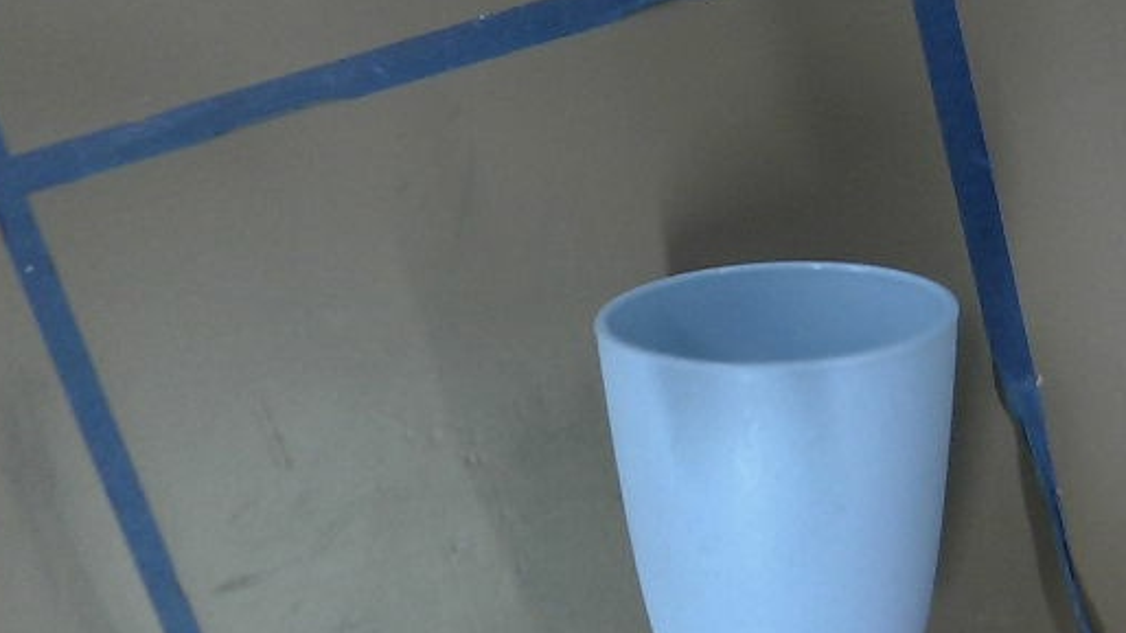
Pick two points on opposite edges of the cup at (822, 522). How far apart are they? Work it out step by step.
Physical size: about 6.9 cm
Edge pixels: (629, 522), (940, 522)
Size in the image = 940 - 629 = 311 px
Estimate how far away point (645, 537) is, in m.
0.226
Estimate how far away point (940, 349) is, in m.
0.211
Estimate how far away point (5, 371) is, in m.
0.268
